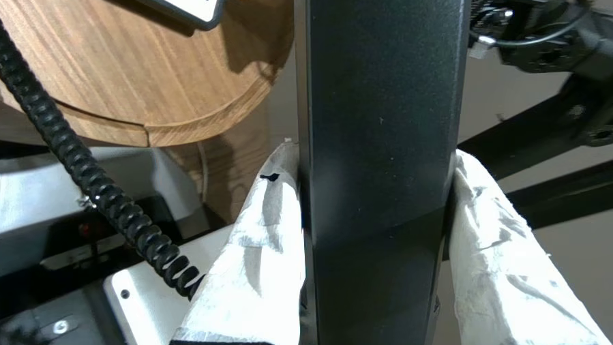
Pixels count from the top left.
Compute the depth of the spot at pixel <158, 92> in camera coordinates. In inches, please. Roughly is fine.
14 inches
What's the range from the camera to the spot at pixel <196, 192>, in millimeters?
830 millimeters
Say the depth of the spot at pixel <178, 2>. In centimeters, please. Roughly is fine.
34 centimeters
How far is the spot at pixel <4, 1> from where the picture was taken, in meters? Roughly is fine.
0.28 meters
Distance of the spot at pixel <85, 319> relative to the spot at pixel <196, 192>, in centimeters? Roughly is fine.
41 centimeters
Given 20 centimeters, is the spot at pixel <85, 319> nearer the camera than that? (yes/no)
no
